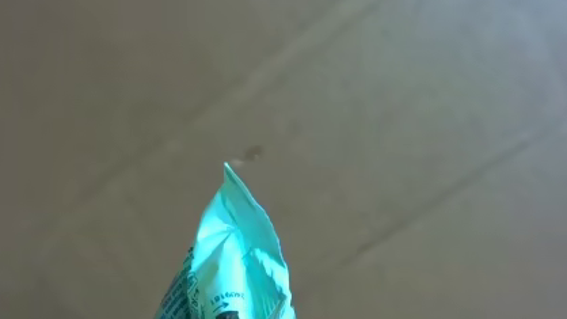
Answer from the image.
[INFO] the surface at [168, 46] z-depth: 29.7 centimetres
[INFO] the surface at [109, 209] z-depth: 30.1 centimetres
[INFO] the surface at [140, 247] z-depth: 30.3 centimetres
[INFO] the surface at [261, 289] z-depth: 8.9 centimetres
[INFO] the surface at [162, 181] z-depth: 30.2 centimetres
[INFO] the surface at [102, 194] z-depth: 30.1 centimetres
